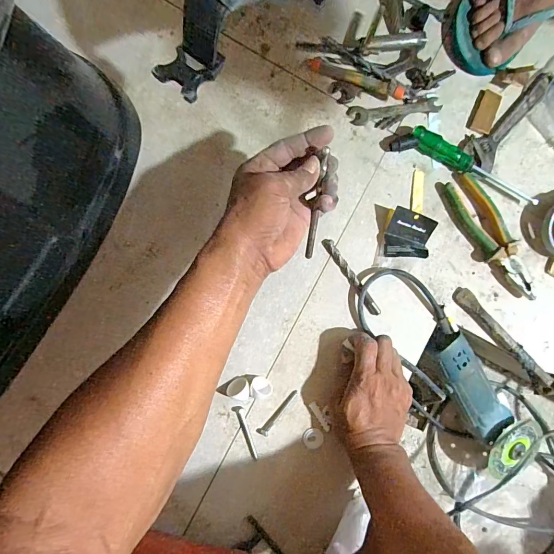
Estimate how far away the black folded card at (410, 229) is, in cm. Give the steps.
Edge pixels: (401, 206), (386, 257)
Physical size across the line of sight ≈ 7.0 cm
Apparent size = √((401 - 386)² + (257 - 206)²) = 53 px
Focal length ≈ 370 px
Depth = focal length · physical size / apparent size = 370 · 7.0 / 53 = 48.9 cm
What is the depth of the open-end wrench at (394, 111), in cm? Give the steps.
Edge pixels: (347, 116), (441, 108)
Physical size across the line of sight ≈ 12.9 cm
Apparent size = √((441 - 347)² + (116 - 108)²) = 94 px
Depth = focal length · physical size / apparent size = 370 · 12.9 / 94 = 50.8 cm
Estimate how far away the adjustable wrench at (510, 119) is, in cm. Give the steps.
Edge pixels: (543, 71), (477, 165)
Physical size across the line of sight ≈ 16.5 cm
Apparent size = √((543 - 477)² + (165 - 71)²) = 115 px
Depth = focal length · physical size / apparent size = 370 · 16.5 / 115 = 53.1 cm
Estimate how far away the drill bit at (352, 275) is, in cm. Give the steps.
Edge pixels: (325, 239), (377, 315)
Physical size across the line of sight ≈ 12.1 cm
Apparent size = √((377 - 325)² + (315 - 239)²) = 92 px
Depth = focal length · physical size / apparent size = 370 · 12.1 / 92 = 48.7 cm
